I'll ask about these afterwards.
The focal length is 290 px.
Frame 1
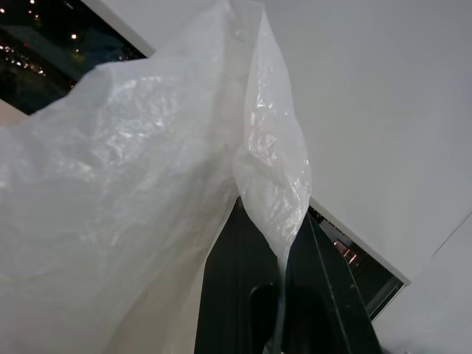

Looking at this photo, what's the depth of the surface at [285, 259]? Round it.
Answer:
0.06 m
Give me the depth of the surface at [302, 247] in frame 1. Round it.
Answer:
0.06 m
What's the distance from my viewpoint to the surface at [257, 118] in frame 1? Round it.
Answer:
0.08 m
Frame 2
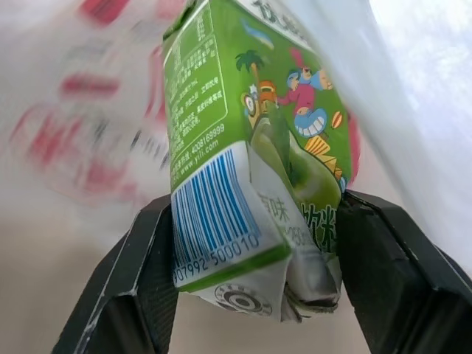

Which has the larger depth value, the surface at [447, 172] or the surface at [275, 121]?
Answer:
The surface at [447, 172]
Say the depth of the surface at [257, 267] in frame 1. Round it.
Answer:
0.06 m
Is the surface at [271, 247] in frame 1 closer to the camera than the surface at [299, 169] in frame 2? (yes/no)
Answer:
Yes
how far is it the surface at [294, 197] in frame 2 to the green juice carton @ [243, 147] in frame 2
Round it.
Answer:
0.02 m
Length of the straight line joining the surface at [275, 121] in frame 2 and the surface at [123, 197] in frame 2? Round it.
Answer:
0.11 m
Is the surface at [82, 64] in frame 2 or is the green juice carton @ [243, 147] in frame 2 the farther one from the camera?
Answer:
The surface at [82, 64] in frame 2
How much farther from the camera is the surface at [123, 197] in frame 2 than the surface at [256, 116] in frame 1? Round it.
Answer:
0.08 m
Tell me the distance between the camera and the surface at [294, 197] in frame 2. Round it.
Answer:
0.08 m
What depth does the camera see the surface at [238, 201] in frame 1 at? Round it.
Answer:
0.07 m
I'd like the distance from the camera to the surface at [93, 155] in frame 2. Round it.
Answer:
0.17 m
